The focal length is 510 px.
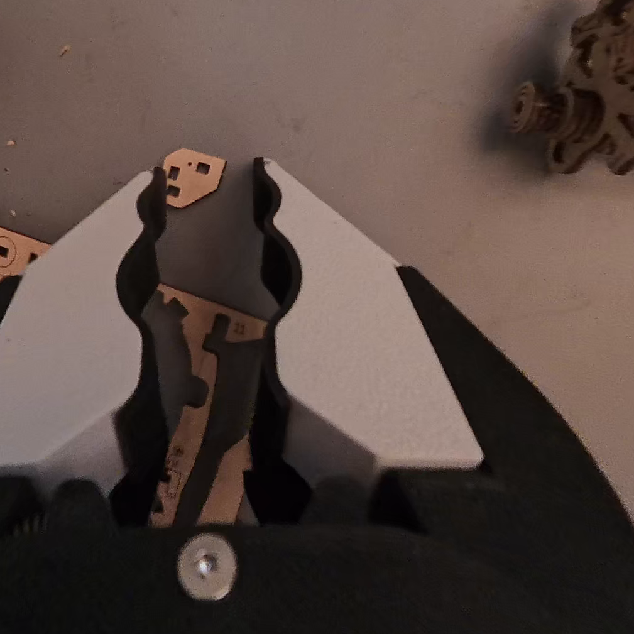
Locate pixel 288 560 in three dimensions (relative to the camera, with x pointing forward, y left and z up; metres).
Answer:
(0.057, 0.004, -0.023)

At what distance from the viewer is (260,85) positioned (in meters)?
0.145

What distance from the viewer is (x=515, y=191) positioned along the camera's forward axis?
0.148 meters

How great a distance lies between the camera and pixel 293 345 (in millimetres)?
83

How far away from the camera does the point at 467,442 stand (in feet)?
0.247

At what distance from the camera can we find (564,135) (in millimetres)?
130

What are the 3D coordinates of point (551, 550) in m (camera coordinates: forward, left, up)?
(0.068, -0.024, -0.024)

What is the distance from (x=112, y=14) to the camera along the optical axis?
5.57 inches

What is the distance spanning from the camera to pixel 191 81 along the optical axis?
0.475ft

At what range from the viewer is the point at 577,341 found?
0.154 m

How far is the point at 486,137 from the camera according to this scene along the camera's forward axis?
14.6 centimetres
